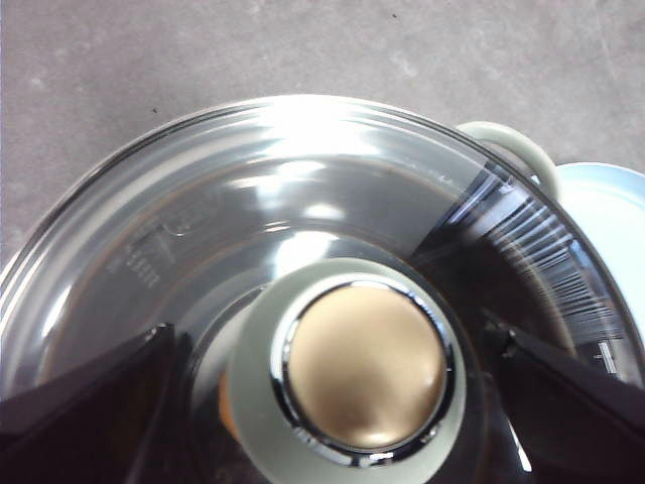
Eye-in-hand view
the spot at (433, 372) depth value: 10.9 cm
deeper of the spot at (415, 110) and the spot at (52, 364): the spot at (415, 110)
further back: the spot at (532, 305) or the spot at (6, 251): the spot at (6, 251)
